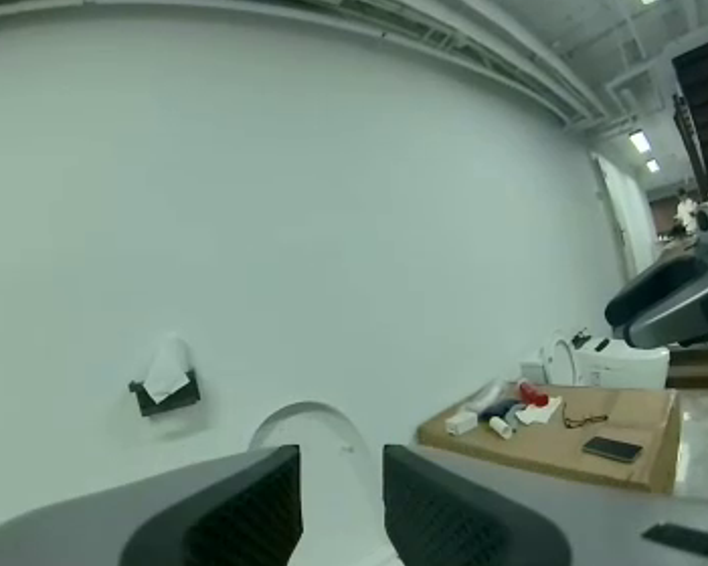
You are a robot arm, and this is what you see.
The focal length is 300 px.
The surface at (259, 376) and the surface at (276, 379) are two inches apart.
The difference in camera distance, the surface at (458, 39) minus the surface at (276, 379), is twenty-eight inches.
Checking the surface at (522, 67) against the surface at (259, 376), the one with less depth is the surface at (259, 376).
Taking depth into account, the surface at (144, 506) and the surface at (587, 170) are one hundred seventy-eight inches apart.
The camera is separated from the surface at (587, 170) by one hundred twenty-five inches.
